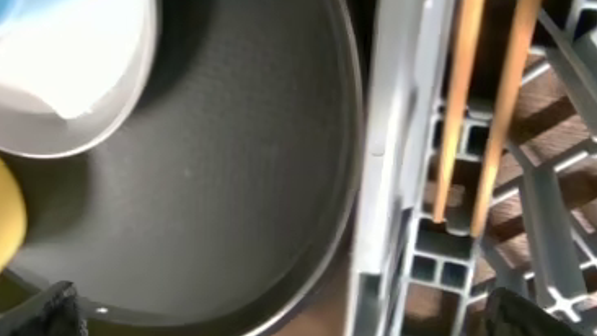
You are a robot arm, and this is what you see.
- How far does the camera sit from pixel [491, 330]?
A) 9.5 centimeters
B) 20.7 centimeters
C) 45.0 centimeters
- A
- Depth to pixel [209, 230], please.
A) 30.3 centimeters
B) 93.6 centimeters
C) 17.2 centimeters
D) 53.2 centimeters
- A
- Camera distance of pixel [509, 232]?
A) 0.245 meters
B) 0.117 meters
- A
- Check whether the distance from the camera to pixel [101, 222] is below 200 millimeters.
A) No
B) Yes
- A
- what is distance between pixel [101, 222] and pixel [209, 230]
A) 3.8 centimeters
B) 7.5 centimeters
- B
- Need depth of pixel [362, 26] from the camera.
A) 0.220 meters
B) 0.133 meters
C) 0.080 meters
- A
